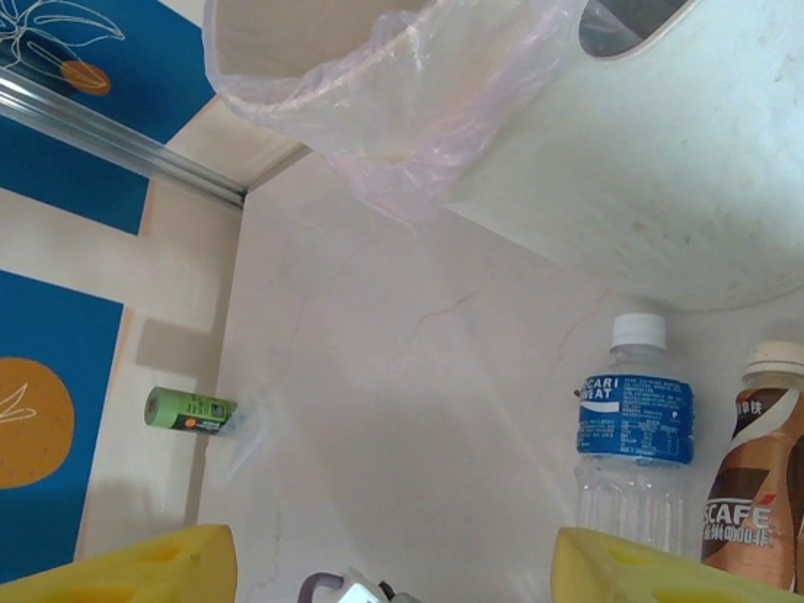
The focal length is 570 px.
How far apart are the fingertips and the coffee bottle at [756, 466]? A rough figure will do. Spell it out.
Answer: Twenty-six centimetres
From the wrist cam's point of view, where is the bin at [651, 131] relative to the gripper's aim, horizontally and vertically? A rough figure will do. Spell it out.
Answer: Right by eight centimetres, up by five centimetres
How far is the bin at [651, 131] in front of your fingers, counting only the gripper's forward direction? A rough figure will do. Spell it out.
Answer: Thirteen centimetres
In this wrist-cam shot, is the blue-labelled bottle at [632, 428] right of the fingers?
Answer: Yes
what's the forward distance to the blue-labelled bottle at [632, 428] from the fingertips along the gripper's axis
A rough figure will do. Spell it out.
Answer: Twenty centimetres
